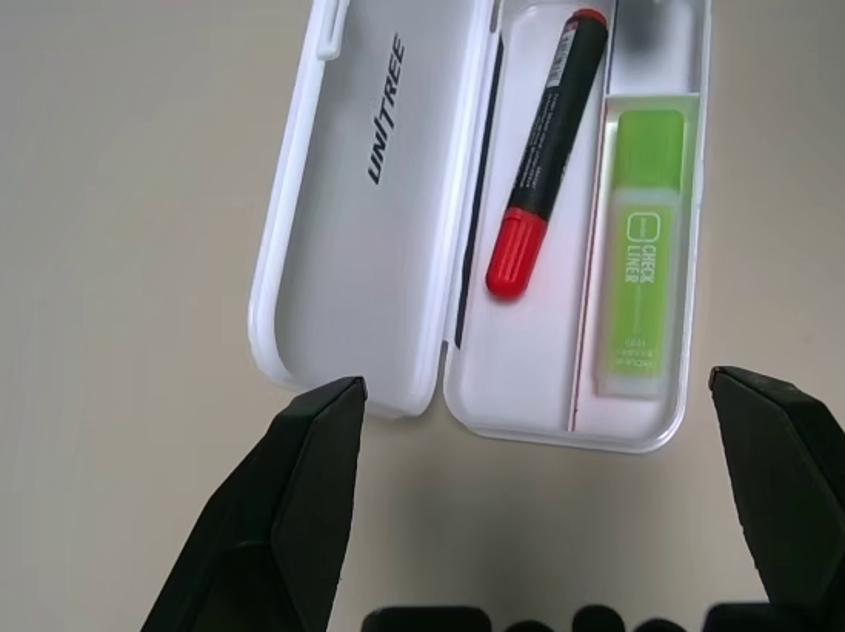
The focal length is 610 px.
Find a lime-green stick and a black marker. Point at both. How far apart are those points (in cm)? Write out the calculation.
Lime-green stick: pixel (639, 262), depth ≈ 22.0 cm
Black marker: pixel (542, 151), depth ≈ 23.5 cm
Gap in the image plane ≈ 5.7 cm
Depth gap = 23.5 - 22.0 = 1.5 cm
Total distance = √(gap in the image plane² + depth gap²) = √(5.7² + 1.5²) = 5.9 cm
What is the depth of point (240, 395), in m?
0.248
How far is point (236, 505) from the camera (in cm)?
8.4
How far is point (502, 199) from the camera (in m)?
0.244
